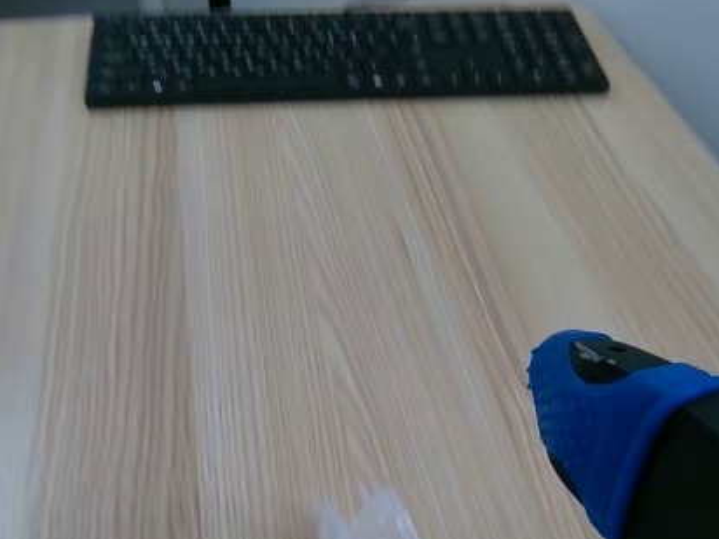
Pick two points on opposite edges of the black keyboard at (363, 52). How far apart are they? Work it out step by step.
Actual size ≈ 41.7 cm
Opposite edges: (90, 60), (589, 47)
Size in the image = sqrt((589 - 90)^2 + (60 - 47)^2) = 499 px
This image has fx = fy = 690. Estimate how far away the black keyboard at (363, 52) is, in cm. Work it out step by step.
Depth = focal length * actual size / size in the image = 690 * 41.7 / 499 = 57.7 cm
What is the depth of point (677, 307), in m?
0.412
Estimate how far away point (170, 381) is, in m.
0.368
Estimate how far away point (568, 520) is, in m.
0.325
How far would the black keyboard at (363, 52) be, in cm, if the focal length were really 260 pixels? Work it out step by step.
Depth = focal length * actual size / size in the image = 260 * 41.7 / 499 = 21.7 cm
